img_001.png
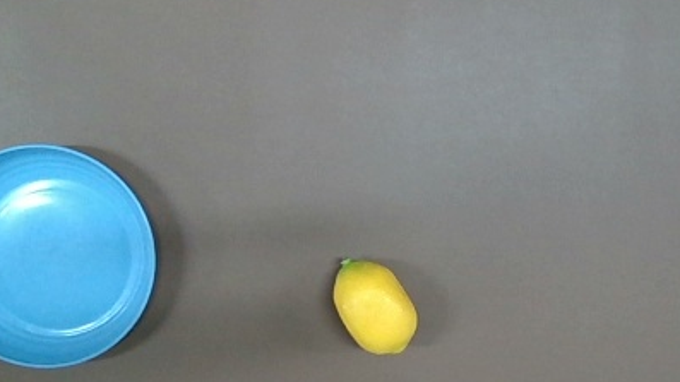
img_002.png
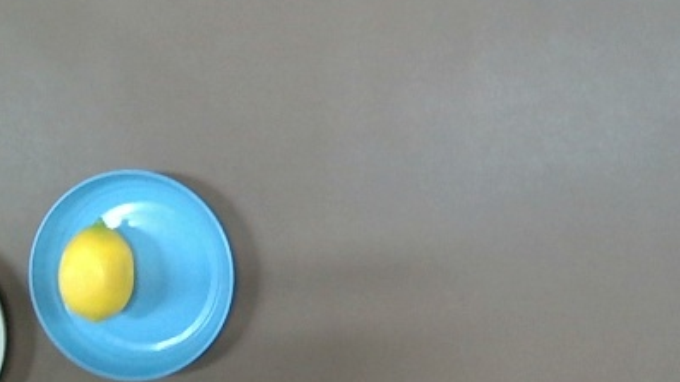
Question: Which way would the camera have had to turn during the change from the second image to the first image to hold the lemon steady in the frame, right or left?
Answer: Right.

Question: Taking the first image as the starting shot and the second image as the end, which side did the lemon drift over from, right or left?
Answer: Right.

